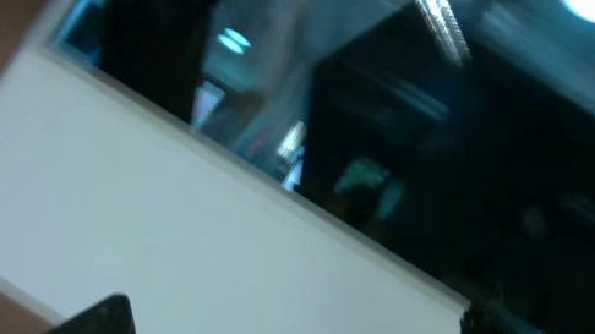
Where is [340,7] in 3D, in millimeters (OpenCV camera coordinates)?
(88, -321, 810)

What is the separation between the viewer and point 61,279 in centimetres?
63.6

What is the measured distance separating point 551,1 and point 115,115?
901 millimetres

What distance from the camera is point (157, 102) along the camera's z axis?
754mm

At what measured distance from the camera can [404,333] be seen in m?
0.66

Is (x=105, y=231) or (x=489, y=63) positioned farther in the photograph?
(x=489, y=63)

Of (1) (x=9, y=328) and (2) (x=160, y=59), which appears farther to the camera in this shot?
(2) (x=160, y=59)

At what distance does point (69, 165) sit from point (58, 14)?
0.872 ft

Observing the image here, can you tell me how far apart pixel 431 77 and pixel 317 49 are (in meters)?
0.24

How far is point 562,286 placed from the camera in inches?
30.49

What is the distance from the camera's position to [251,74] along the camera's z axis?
30.51 inches

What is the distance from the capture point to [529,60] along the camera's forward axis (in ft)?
2.72

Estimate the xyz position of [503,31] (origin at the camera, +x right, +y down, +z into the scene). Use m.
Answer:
(0.430, -0.283, 0.829)

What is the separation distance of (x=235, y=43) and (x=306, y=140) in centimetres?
23.5

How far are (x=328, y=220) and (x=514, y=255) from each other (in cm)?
39.5

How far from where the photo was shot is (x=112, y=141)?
0.67 metres

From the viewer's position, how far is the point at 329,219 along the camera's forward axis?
26.91 inches

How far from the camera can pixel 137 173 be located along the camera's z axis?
26.04 inches

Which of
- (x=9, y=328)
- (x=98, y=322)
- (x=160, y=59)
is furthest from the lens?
(x=160, y=59)

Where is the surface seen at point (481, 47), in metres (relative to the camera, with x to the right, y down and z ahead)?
(0.381, -0.248, 0.823)

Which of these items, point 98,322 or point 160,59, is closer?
point 98,322

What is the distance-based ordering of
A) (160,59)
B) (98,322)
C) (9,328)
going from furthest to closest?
(160,59), (9,328), (98,322)

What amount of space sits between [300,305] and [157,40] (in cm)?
56.0
